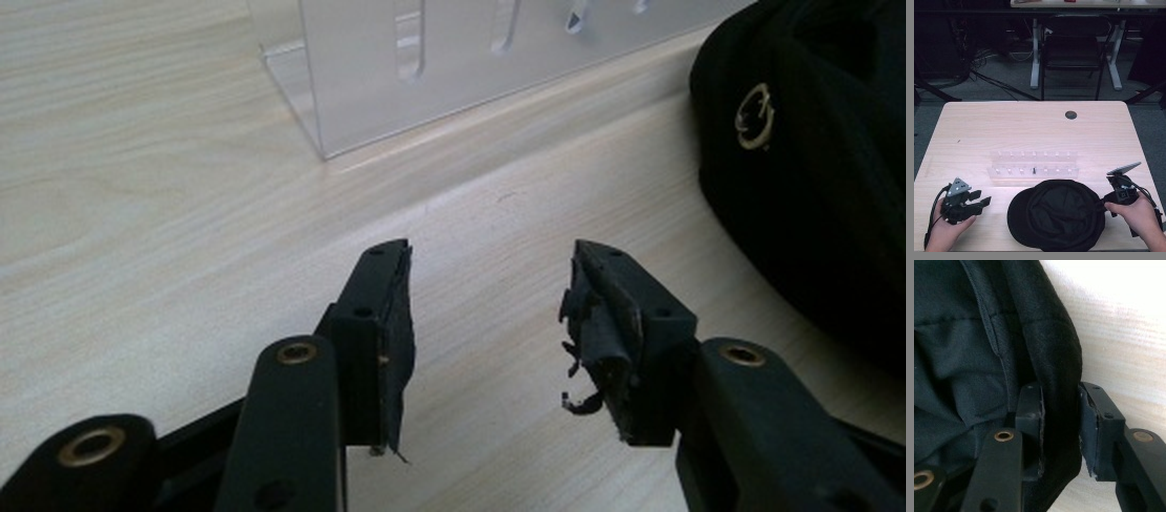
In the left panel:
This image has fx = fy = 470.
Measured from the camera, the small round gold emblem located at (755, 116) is 16 centimetres away.
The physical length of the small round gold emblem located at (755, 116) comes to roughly 2 centimetres.
